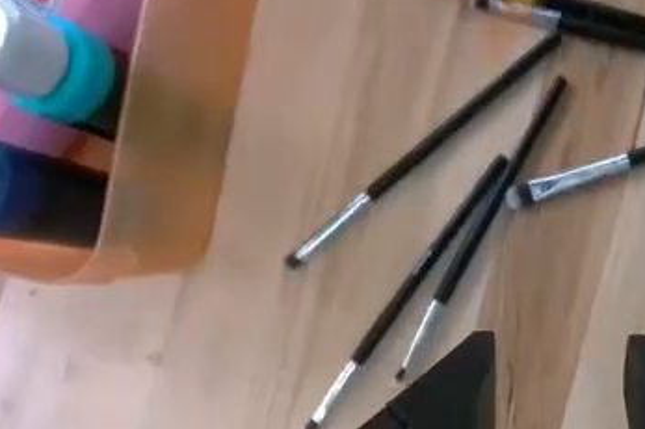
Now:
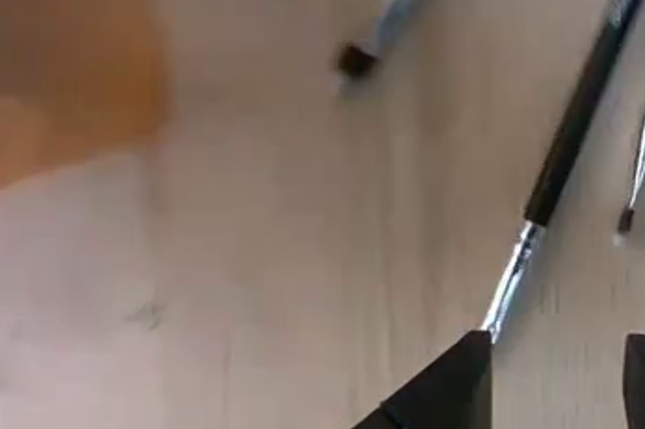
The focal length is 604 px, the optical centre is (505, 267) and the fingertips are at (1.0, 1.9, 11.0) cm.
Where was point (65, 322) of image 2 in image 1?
[115, 351]
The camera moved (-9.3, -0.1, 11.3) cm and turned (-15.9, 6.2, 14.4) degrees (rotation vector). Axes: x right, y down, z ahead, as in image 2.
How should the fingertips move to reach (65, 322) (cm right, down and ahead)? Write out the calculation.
In image 1: (115, 351)
Lens distortion: small, but the point shifts too little to triangulate reliably
Depth ≈ 14.5 cm
Right of the camera = (x - centre x) × depth / focal length = (65 - 505) × 14.5 / 604 = -10.6 cm
Down from the camera = (y - centre y) × depth / focal length = (322 - 267) × 14.5 / 604 = 1.3 cm
From the fingertips = (right, down, depth) - fingertips = (-10.6, 1.3, 14.5) - (1.0, 1.9, 11.0) = (-11.6, -0.6, 3.5) cm
Between the fingers? no
